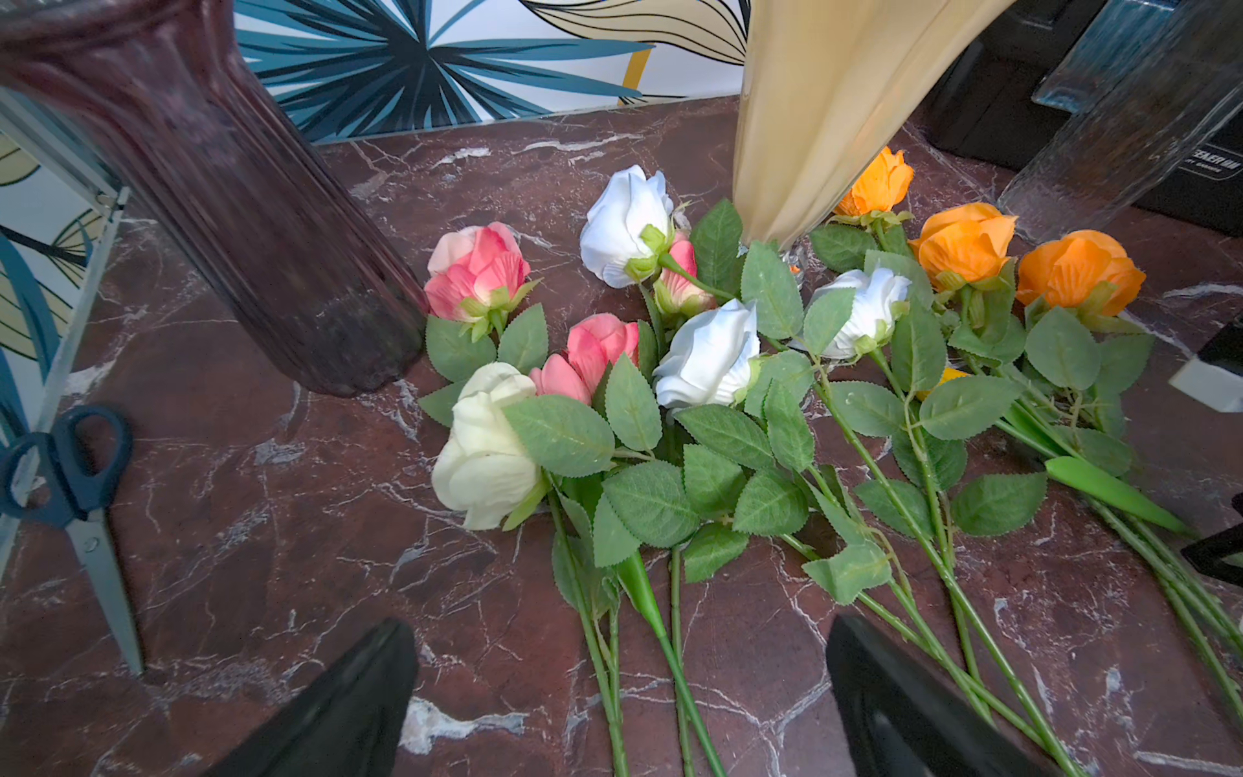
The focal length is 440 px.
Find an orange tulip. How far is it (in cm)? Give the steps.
Pixel: (1085, 260)
Endpoints: (1077, 306), (1087, 230)
Size in pixels = sqrt((1087 - 1077)**2 + (306 - 230)**2) = 77 px
Real size ~ 5.7 cm
Distance from the camera = focal length * real size / size in pixels = 440 * 5.7 / 77 = 32.6 cm
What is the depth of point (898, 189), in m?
0.379
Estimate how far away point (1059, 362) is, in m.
0.335
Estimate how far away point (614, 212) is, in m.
0.291
